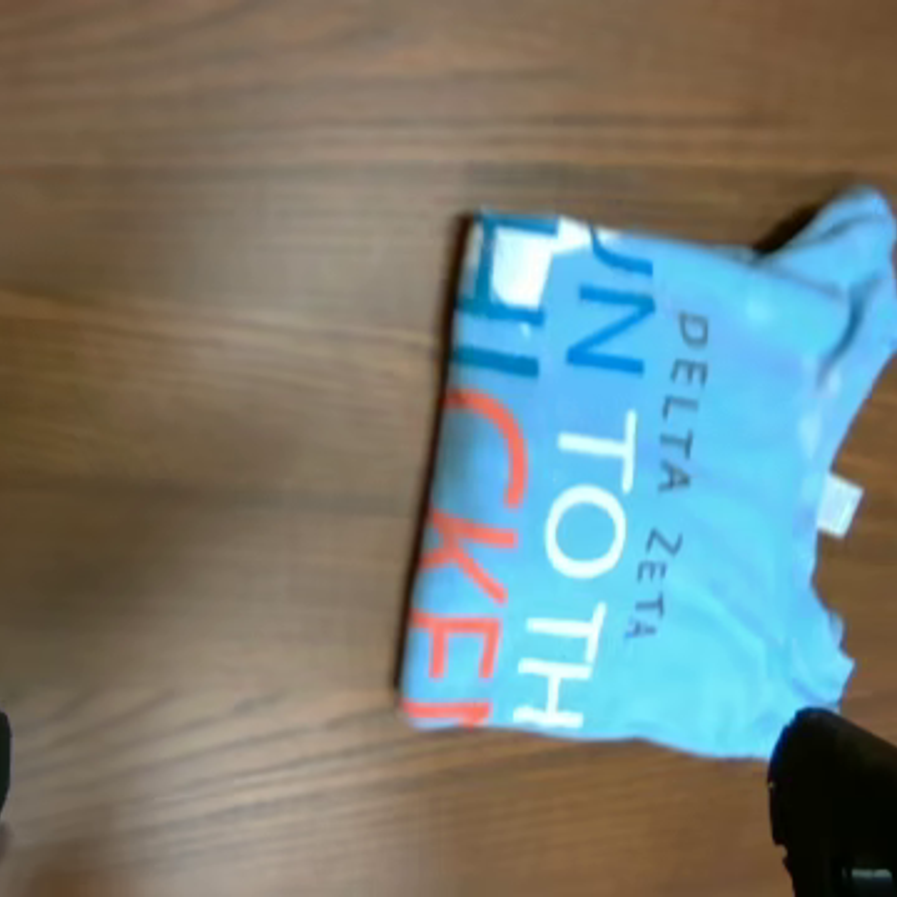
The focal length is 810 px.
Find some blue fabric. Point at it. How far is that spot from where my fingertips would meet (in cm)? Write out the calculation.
Where the fingertips would meet: at (388, 737), depth: about 9.5 cm
Blue fabric: at (669, 362), depth: about 32.9 cm
Forward = object depth - fingertip depth = 32.9 - 9.5 = 23.4 cm
Right of the fingertips: about 11.2 cm
Down from the fingertips: about -7.0 cm
Total distance = sqrt(forward^2 + right^2 + down^2) = sqrt(23.4^2 + 11.2^2 + (-7.0)^2) = 26.9 cm
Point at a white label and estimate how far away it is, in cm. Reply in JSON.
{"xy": [838, 497], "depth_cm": 41.0}
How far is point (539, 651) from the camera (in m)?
0.35
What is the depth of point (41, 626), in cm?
32.9
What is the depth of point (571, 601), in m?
0.34
